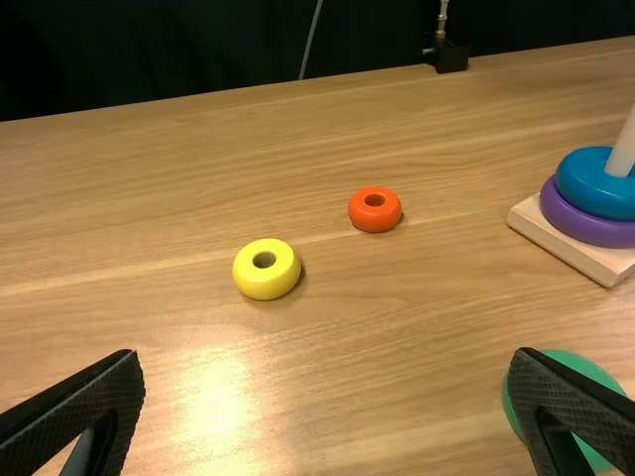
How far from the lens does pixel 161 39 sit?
663 millimetres

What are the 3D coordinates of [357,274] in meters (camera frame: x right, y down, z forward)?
(0.027, 0.028, 0.286)

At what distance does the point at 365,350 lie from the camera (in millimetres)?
238

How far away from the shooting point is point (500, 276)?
0.898 ft

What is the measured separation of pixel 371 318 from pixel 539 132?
30.7 cm

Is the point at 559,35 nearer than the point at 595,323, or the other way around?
the point at 595,323

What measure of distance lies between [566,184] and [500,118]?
0.21m

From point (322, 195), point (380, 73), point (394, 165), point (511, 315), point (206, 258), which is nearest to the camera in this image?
point (511, 315)

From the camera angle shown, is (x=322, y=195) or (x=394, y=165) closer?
(x=322, y=195)

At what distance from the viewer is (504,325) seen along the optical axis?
0.24m

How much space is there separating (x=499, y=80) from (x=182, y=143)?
42.6 centimetres

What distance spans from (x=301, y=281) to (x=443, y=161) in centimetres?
20.2

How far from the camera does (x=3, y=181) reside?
0.42m

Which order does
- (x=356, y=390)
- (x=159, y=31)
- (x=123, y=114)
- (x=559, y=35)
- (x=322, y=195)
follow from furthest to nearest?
1. (x=559, y=35)
2. (x=159, y=31)
3. (x=123, y=114)
4. (x=322, y=195)
5. (x=356, y=390)

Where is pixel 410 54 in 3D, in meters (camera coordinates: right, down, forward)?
(0.165, -0.337, 0.715)

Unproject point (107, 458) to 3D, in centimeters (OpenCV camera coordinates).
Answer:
(-3.8, 4.0, 6.9)

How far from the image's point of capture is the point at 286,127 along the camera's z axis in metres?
0.47

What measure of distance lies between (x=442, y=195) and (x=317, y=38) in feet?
1.56

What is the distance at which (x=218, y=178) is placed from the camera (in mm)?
396

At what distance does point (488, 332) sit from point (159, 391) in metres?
0.20

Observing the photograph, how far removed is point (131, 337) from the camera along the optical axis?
0.849ft

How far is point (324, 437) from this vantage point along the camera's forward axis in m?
0.20
